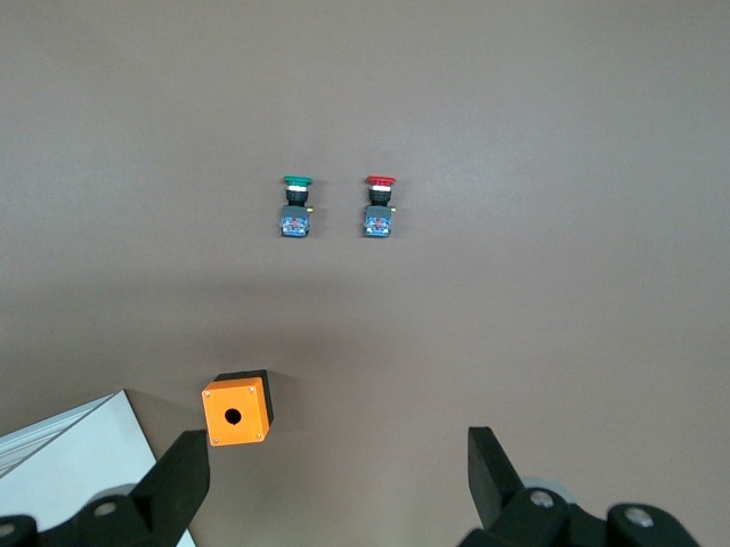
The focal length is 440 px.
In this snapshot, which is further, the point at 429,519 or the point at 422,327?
the point at 429,519

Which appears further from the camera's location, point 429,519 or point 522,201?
point 429,519

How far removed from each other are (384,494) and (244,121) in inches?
22.62

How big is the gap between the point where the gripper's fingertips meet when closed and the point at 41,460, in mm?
468

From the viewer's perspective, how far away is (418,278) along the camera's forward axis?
2.019ft

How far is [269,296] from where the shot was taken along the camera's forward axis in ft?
2.040

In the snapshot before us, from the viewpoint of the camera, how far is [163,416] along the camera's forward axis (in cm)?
64.8

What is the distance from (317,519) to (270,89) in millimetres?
628

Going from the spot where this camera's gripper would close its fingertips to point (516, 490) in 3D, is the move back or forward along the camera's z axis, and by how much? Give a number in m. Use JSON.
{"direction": "back", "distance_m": 0.050}

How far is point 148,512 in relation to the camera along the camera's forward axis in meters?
0.113

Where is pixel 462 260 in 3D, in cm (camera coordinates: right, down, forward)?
(13.1, -2.1, 61.1)

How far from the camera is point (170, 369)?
638 millimetres

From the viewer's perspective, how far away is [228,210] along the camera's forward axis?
60.5 cm

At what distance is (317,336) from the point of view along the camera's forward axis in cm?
62.9

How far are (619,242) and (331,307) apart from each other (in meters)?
0.409

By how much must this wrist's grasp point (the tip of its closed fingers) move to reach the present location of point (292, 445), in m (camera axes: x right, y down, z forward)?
(-0.101, 0.193, 0.489)

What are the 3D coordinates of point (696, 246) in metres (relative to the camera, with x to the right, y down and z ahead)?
(0.454, -0.040, 0.603)

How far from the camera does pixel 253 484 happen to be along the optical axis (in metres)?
0.664

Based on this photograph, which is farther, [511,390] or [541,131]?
[511,390]

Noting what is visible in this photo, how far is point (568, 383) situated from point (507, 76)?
1.426 feet

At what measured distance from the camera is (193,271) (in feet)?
2.026

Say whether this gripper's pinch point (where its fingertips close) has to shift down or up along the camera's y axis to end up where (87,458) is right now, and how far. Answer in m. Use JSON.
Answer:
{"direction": "down", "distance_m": 0.160}

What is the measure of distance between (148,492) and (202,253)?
21.13 inches

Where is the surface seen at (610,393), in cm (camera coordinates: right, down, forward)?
(35.3, 17.2, 63.5)

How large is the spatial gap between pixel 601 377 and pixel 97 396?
0.736m
